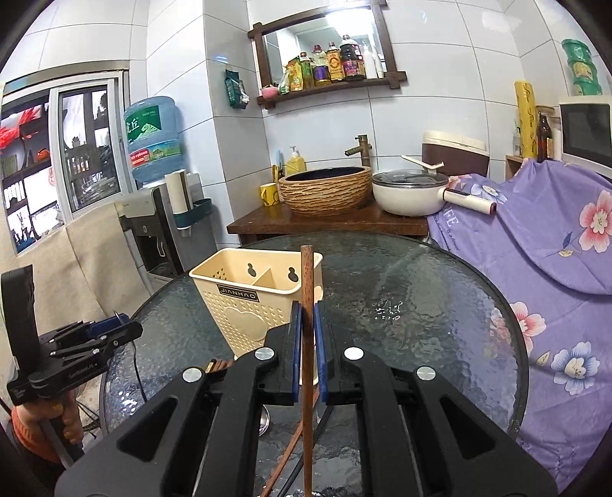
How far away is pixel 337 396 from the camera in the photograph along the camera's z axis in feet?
0.19

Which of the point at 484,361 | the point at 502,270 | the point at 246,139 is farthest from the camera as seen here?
the point at 246,139

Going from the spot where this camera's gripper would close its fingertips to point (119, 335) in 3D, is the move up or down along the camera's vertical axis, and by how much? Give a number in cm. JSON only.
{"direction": "down", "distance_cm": 4.6}

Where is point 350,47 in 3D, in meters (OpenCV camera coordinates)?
(0.204, -0.896, 0.761)

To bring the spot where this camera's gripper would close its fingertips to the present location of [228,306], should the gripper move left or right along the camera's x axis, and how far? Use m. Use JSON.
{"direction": "left", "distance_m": 0.085}

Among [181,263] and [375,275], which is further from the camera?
[181,263]

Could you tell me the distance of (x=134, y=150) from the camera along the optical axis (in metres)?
0.76

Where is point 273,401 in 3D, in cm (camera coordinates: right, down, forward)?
(-1.0, 4.6, 5.9)

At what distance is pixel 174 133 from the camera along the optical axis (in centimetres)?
86.4

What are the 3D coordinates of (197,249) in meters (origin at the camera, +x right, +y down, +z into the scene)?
(-0.507, 0.012, 1.029)

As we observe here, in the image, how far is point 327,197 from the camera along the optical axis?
2.651 ft

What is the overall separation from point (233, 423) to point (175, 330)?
433 mm

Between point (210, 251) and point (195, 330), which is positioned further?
point (210, 251)

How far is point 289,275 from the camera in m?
0.27

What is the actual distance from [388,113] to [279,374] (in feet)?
3.87

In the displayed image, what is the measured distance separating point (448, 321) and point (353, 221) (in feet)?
1.68

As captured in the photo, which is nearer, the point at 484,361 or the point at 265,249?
the point at 484,361

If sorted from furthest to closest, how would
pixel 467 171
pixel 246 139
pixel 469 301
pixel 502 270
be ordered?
1. pixel 246 139
2. pixel 467 171
3. pixel 502 270
4. pixel 469 301

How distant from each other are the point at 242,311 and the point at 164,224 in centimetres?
81.5

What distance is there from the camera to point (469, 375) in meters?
0.21

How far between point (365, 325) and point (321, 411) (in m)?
0.16

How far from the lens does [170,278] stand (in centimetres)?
95.9

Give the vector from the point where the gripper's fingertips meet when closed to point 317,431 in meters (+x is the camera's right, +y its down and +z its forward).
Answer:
(0.011, 0.163, 0.068)

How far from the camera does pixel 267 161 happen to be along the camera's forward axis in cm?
124.5

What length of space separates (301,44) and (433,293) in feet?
4.29

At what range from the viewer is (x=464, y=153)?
0.69 meters

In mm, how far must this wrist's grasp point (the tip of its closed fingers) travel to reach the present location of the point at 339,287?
336
